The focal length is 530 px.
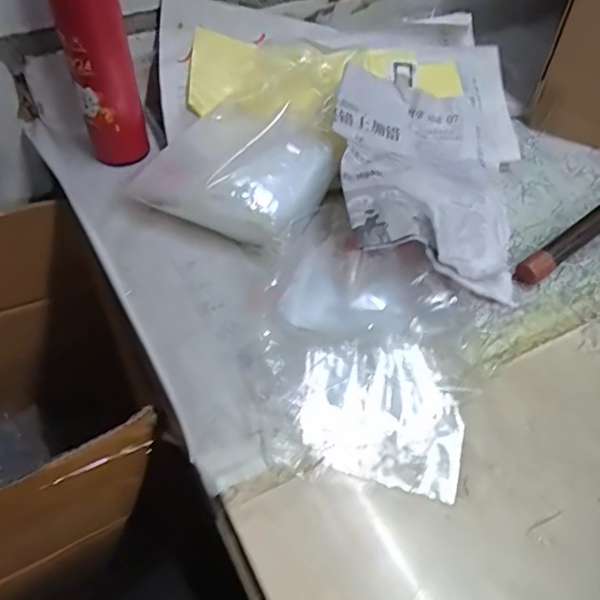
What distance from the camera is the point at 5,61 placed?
606 millimetres

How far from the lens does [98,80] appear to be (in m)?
0.570

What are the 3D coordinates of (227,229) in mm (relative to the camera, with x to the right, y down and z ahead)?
(-72, -70, 528)

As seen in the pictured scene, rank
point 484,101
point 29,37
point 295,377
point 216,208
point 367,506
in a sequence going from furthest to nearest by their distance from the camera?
point 484,101 → point 29,37 → point 216,208 → point 295,377 → point 367,506

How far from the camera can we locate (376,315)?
49.7 centimetres

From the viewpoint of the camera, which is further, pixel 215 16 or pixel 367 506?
pixel 215 16

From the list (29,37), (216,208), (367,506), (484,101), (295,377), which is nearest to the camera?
(367,506)

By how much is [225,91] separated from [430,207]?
297mm

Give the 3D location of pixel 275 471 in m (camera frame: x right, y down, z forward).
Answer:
(-0.018, 0.130, 0.402)

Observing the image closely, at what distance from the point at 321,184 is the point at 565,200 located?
1.013 feet

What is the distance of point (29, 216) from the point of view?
2.006ft

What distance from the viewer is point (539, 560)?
0.371 meters

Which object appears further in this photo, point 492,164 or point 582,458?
point 492,164

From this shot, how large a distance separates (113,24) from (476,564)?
0.593 meters

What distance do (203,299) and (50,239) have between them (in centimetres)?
27.1

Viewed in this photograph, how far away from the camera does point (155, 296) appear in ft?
1.675

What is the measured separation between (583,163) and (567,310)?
289 millimetres

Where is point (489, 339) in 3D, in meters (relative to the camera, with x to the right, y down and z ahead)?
(0.175, 0.036, 0.494)

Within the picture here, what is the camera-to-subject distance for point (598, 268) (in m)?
0.571

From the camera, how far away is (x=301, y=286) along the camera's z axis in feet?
1.619

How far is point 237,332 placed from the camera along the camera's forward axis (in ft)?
1.576

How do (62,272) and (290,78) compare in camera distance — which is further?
(62,272)

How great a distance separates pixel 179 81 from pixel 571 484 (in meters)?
0.614
